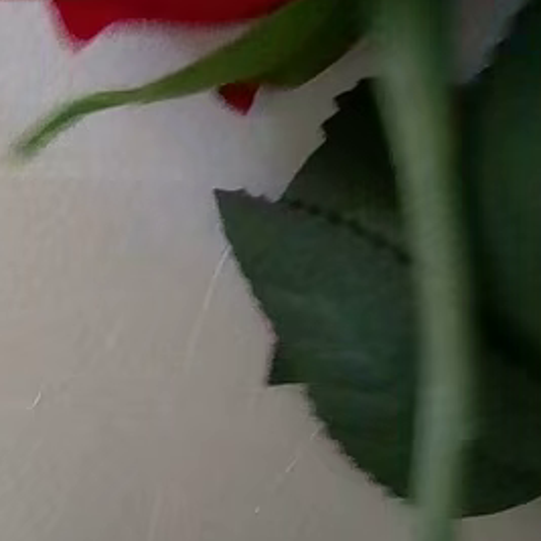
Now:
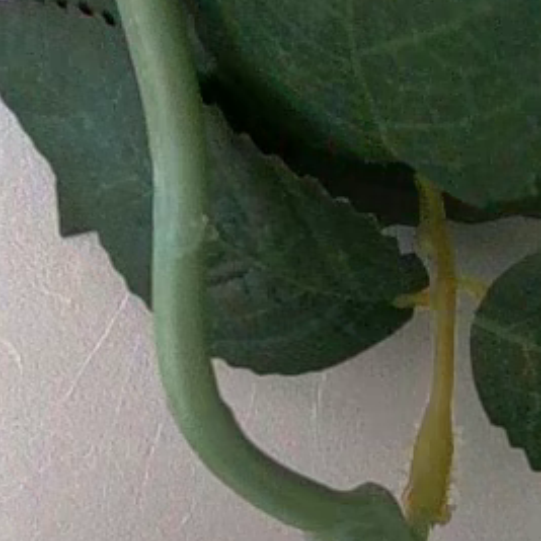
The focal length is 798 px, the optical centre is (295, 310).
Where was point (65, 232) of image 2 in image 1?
[276, 378]
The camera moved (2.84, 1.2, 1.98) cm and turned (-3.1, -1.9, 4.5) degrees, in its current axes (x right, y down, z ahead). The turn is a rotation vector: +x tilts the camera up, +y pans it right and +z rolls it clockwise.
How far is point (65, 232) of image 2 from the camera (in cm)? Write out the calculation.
Same point in image 1: (276, 378)
Lens distortion: small
With the camera's turn undone = (276, 378) rotated by (3.1, 1.9, -4.5) degrees = (306, 335)
Disparity in x = 306 − 65 = 241 px
Pixels from centre = 306 − 295 = 11 px
Depth = (focal length × move right − pixels from centre × move ahead) / disparity = (798 × 2.84 − 11 × 1.98) / 241 = (2266.32 − 21.78) / 241 = 2244.54 / 241 = 9.3 cm
